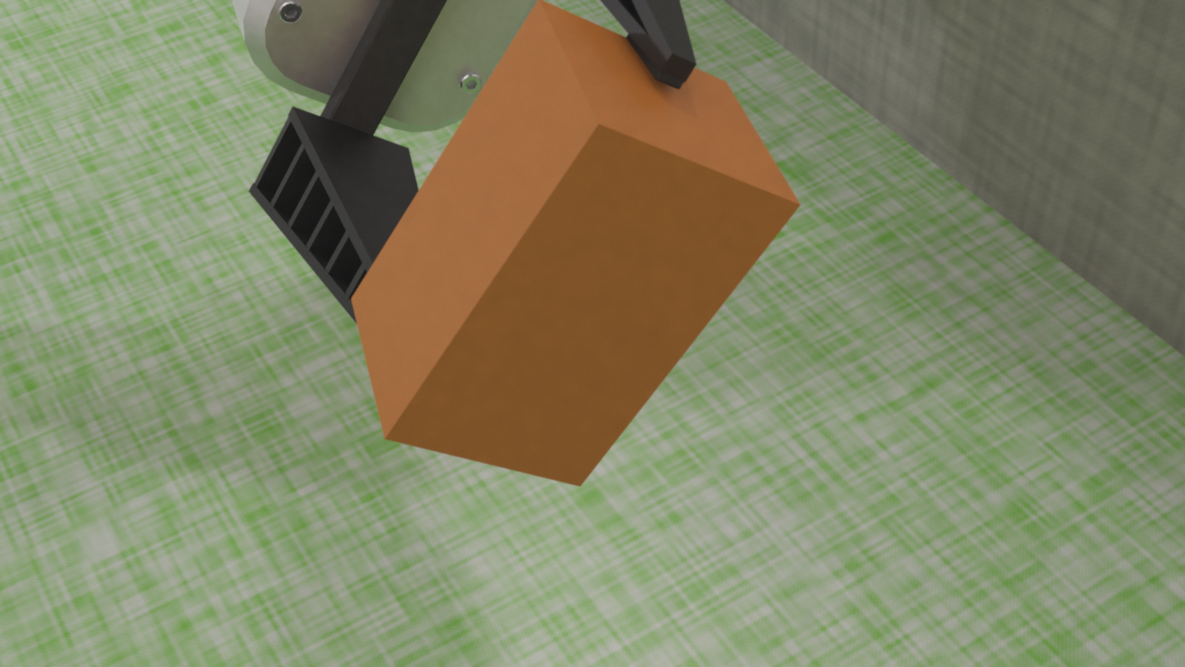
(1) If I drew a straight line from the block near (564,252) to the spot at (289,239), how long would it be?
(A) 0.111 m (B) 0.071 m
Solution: A
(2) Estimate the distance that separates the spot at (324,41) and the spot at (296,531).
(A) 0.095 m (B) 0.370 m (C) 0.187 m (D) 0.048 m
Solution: C
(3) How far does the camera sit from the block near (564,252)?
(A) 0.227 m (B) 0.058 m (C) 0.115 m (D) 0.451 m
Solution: A
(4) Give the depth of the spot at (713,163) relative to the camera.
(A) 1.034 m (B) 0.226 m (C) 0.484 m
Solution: B
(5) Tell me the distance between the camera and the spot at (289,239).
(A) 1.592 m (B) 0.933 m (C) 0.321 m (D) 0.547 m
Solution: C
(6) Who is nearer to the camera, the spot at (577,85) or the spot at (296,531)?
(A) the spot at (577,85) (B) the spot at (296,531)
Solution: A
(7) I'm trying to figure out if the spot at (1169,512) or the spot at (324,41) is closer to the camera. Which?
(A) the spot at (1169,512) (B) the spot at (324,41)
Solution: B
